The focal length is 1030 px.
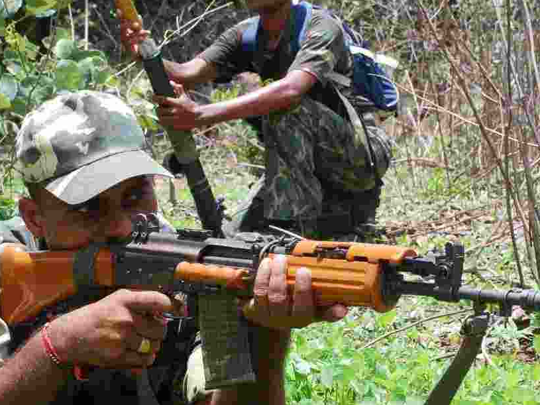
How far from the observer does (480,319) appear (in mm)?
1893

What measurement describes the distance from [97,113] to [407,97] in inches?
225

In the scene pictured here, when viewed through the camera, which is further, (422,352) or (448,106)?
(448,106)

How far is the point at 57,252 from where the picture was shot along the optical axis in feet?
7.84

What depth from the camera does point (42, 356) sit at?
2.22 m

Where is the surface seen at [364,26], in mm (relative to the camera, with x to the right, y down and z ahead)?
(813, -1506, 8775)

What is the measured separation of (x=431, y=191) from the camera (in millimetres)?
6543

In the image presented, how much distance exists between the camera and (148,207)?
2523 mm

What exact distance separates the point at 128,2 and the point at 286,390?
176 cm

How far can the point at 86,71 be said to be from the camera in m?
4.94

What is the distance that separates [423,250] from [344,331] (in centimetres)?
148

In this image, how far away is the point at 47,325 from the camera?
227 cm

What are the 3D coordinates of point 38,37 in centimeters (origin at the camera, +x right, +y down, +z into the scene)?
(-224, -160, 1003)

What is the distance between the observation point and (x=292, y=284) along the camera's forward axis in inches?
78.4

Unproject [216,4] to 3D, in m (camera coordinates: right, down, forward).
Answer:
(-0.53, -1.95, 10.15)

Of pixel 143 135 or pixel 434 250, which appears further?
pixel 143 135

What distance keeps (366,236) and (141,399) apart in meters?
3.25

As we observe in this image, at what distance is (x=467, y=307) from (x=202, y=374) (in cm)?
154

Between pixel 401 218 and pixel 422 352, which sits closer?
pixel 422 352

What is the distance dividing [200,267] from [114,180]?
0.35 meters

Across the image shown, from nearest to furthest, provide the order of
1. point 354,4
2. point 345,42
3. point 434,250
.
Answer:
point 434,250, point 345,42, point 354,4

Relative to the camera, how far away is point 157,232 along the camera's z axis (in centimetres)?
231

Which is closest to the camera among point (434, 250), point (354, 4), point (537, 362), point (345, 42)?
point (434, 250)
